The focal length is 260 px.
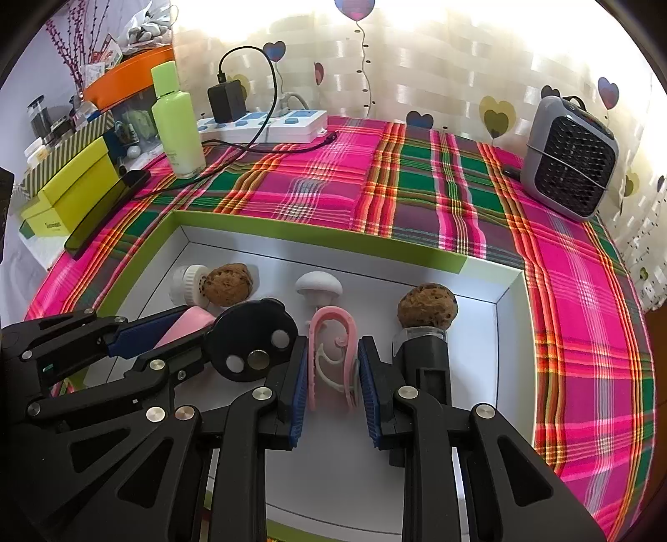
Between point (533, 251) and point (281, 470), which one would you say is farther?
point (533, 251)

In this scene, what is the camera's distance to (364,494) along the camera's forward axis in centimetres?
8.8

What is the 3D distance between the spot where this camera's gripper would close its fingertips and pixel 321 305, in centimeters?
2.6

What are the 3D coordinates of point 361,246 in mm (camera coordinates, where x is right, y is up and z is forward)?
(16, 19, 140)

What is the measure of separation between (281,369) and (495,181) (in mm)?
296

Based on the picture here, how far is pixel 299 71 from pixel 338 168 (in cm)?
28.4

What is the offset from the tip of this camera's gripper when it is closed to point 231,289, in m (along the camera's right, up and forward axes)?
(-0.056, 0.031, 0.005)

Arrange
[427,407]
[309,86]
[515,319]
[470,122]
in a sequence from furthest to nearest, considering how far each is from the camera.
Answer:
[309,86]
[470,122]
[515,319]
[427,407]

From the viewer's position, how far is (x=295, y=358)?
99mm

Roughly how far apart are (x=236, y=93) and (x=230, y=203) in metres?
0.228

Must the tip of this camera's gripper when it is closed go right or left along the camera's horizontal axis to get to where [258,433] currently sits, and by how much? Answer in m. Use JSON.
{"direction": "left", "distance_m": 0.023}

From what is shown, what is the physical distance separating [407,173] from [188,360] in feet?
0.813

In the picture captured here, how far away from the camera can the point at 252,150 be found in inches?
11.03

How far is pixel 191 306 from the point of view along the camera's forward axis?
136mm

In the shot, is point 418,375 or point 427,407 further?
point 418,375

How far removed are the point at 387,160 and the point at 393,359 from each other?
223mm

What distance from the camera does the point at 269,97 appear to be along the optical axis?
1.302 ft

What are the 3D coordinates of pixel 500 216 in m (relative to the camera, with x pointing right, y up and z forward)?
(0.161, 0.060, 0.200)

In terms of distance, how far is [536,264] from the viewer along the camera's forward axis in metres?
0.161

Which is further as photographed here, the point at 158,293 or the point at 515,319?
the point at 158,293

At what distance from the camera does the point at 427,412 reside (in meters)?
0.067

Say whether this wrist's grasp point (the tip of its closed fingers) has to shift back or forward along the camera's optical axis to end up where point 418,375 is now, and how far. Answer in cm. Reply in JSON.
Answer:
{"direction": "back", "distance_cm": 2.8}

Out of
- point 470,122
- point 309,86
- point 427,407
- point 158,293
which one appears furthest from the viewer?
point 309,86

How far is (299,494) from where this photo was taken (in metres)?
0.088

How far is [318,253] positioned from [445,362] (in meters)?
0.095

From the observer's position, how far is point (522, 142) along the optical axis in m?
0.293

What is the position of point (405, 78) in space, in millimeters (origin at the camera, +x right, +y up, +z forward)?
(116, 314, 296)
